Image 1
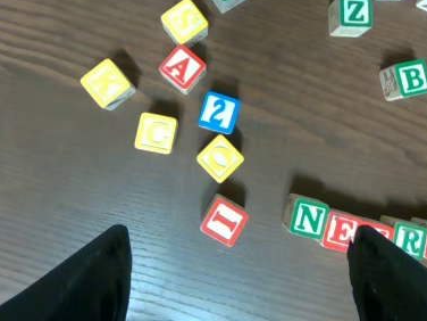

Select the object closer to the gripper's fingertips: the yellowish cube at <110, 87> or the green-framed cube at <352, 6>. the yellowish cube
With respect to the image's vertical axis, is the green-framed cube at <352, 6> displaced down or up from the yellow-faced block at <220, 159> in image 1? up
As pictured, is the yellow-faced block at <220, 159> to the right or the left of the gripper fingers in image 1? left
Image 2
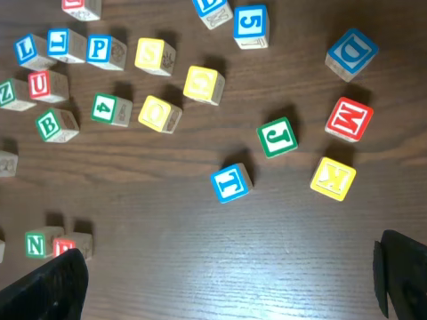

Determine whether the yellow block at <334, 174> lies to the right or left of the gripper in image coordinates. right
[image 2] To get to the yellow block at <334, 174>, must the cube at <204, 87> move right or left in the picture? right
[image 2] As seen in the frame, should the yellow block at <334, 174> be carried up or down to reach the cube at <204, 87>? up
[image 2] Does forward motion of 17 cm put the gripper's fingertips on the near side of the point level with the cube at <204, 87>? yes
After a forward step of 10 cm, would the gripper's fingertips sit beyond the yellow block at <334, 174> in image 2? no
